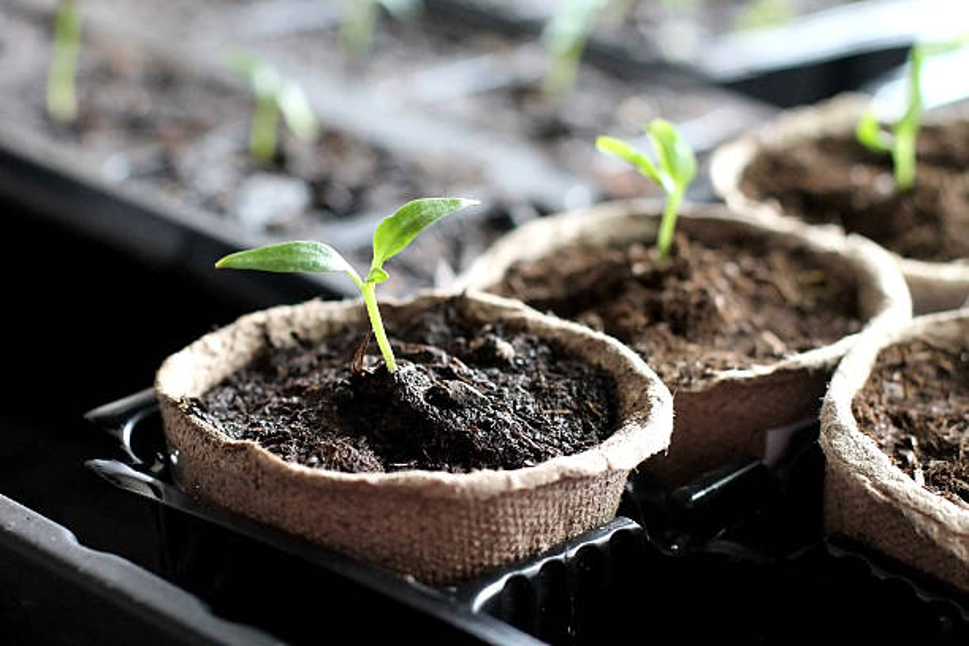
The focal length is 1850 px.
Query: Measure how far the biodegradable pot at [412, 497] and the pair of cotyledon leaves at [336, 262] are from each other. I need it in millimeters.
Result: 42 millimetres.
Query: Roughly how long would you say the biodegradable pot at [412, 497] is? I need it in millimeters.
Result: 73 millimetres.
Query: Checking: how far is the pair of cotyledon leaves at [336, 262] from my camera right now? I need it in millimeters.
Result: 285 millimetres.
